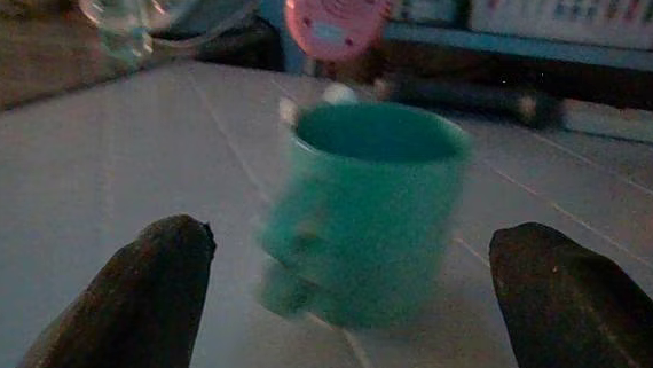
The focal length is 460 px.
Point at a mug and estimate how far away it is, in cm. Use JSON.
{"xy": [355, 232], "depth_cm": 17.6}
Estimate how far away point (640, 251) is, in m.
0.293
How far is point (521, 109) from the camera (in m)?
0.483
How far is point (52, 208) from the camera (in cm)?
29.0
